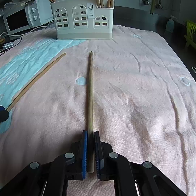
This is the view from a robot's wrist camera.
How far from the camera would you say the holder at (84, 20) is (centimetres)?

28.1 centimetres

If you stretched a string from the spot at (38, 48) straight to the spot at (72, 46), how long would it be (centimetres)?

12.2 centimetres

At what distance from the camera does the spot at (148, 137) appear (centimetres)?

12.2 centimetres

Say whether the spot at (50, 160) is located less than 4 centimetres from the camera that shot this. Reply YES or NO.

NO

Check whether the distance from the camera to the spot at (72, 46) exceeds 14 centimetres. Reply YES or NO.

YES

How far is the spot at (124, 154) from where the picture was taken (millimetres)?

111 millimetres

